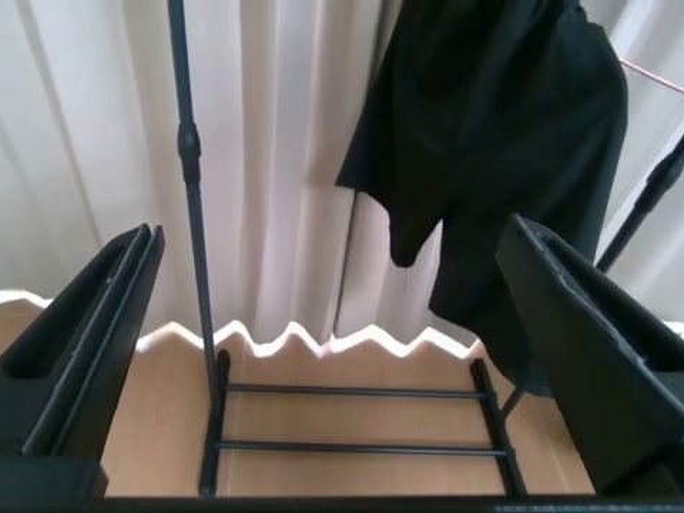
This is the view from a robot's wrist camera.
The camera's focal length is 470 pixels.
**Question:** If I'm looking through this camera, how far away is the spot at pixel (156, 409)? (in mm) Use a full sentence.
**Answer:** The depth of the spot at pixel (156, 409) is 1271 millimetres.

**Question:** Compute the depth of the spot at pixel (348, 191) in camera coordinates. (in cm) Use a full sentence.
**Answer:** From where the picture was taken, the spot at pixel (348, 191) is about 111.9 centimetres away.

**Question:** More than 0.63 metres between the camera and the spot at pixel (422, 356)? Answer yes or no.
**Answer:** yes

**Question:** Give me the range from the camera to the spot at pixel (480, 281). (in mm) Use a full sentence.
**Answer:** The spot at pixel (480, 281) is at a depth of 723 millimetres.

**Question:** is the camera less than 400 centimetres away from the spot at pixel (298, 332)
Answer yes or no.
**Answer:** yes

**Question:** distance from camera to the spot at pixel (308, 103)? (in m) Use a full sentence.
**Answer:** The depth of the spot at pixel (308, 103) is 0.981 metres.

